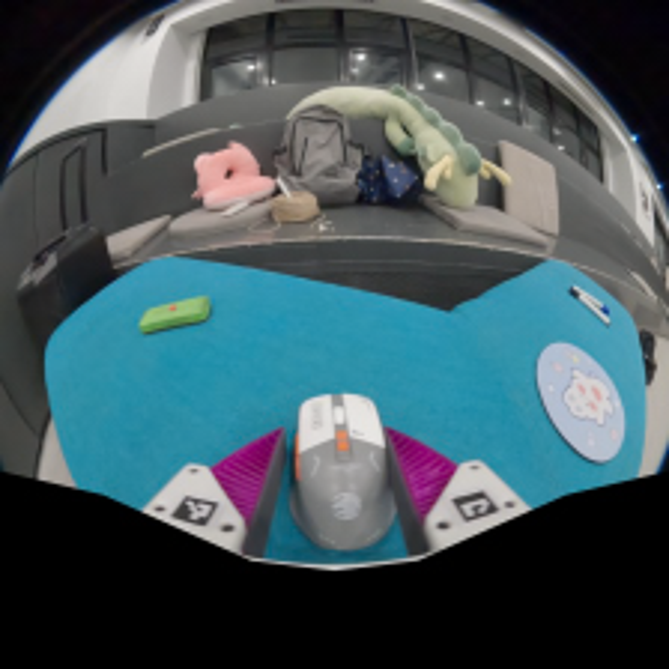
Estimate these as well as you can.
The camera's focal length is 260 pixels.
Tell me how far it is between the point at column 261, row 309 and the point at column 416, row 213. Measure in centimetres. about 77.8 cm
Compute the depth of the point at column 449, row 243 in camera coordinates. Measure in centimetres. about 61.6 cm
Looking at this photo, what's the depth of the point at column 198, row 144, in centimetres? about 81.1 cm
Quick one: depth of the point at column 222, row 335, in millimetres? about 301 mm
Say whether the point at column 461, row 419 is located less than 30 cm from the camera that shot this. yep
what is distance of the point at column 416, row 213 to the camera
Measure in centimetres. about 86.9 cm
